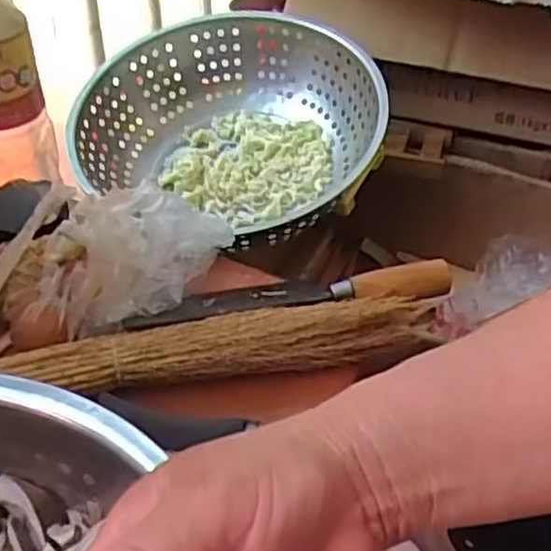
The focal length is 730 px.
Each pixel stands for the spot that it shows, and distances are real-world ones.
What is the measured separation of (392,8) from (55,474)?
24.19 inches

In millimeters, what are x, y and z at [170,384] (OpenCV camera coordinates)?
(-81, 85, 560)

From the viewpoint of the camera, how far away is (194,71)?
0.895m

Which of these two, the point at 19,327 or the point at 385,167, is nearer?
the point at 19,327

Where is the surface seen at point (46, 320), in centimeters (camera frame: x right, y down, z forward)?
(-17.7, 3.5, 56.0)

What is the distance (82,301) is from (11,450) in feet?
0.504

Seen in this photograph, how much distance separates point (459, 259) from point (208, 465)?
0.810 m

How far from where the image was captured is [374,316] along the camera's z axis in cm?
57.0

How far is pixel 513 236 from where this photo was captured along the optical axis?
92.4 centimetres

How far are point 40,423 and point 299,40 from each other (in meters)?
0.596

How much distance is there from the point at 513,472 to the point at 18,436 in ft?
0.963

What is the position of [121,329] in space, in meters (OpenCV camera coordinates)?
(-0.120, 0.042, 0.566)

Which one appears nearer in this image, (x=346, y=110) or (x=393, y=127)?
(x=346, y=110)

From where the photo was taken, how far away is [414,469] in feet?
0.828

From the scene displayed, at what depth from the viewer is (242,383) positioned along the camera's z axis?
578mm

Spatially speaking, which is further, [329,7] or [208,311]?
[329,7]

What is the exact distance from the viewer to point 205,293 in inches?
25.38

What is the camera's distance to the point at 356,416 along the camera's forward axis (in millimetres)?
254

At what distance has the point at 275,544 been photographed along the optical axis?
217mm

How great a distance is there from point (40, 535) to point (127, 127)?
1.823ft

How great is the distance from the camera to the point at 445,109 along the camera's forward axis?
35.81 inches

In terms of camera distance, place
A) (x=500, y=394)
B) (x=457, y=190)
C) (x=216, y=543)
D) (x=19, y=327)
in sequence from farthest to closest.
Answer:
(x=457, y=190) > (x=19, y=327) > (x=500, y=394) > (x=216, y=543)

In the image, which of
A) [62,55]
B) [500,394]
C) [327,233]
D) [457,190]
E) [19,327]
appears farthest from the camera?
[327,233]
